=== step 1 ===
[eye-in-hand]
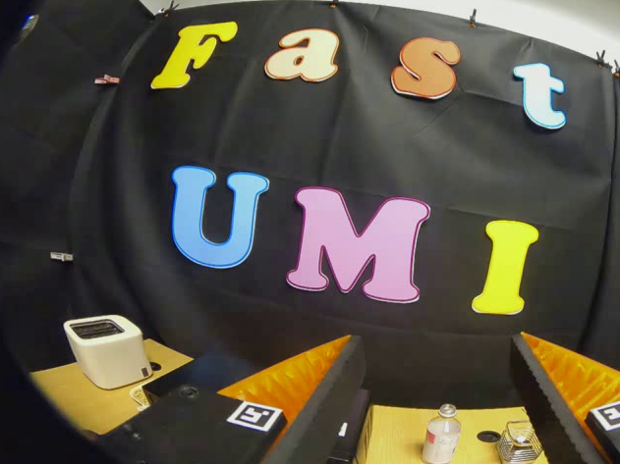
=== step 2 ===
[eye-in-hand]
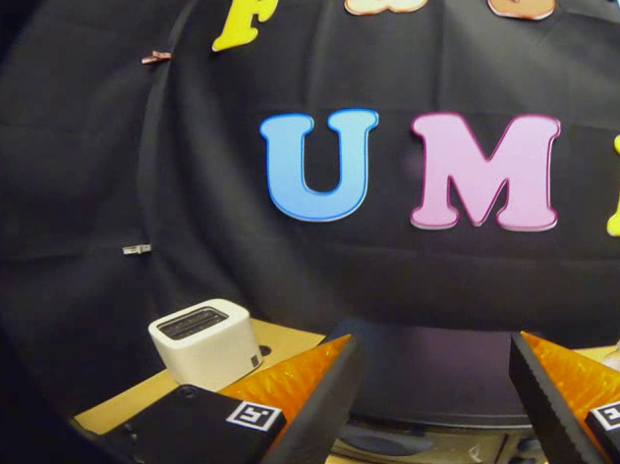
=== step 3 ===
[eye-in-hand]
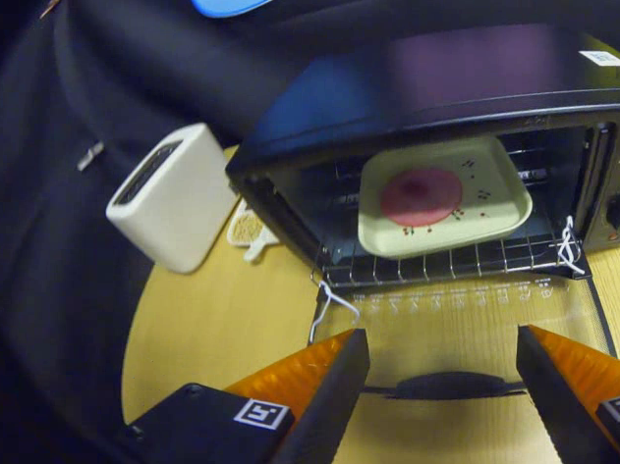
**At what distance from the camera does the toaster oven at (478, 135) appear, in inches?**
That's 5.8 inches.

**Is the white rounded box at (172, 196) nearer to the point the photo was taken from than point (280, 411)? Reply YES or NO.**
NO.

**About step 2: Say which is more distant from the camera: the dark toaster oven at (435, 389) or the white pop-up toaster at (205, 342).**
The white pop-up toaster is more distant.

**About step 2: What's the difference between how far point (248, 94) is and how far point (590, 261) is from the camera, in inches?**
My estimate is 10.0 inches.

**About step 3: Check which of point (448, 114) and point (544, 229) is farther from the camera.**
Point (544, 229) is further.

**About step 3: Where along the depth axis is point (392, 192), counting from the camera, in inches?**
Approximately 11.1 inches.

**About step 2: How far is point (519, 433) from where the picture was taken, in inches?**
About 7.9 inches.

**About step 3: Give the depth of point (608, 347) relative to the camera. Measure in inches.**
I'd estimate 6.5 inches.

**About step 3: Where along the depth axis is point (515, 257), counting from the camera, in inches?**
It's about 8.5 inches away.

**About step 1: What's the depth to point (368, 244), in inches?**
About 29.1 inches from the camera.

